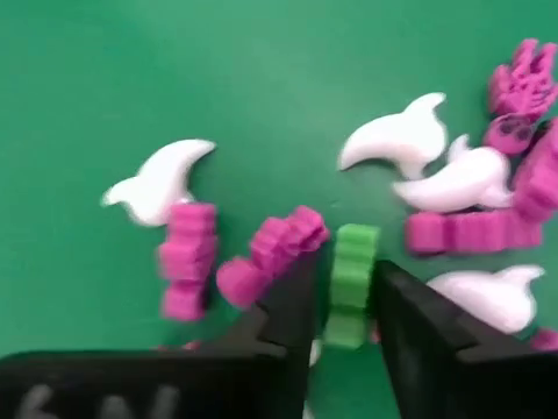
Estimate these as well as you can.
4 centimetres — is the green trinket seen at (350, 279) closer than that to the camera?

no

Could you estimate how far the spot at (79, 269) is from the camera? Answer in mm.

I'd say 122 millimetres.

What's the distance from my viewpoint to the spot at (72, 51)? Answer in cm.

Its depth is about 13.1 centimetres.

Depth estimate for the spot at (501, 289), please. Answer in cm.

Looks like 9.6 centimetres.

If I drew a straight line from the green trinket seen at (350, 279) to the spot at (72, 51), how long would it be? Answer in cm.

Best guess: 11.7 centimetres.

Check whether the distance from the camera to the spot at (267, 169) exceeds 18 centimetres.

no

